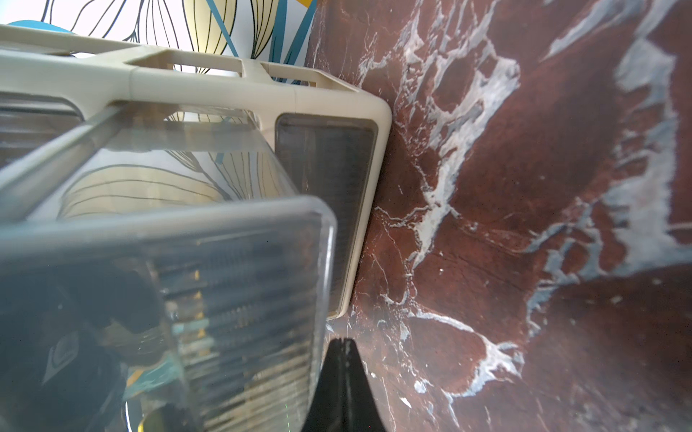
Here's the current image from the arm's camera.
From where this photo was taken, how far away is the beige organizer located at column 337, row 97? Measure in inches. 5.7 inches
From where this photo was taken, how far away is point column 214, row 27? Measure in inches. 13.6 inches
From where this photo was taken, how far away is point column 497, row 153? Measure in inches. 4.0 inches
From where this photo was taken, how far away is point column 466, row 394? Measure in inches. 4.9 inches
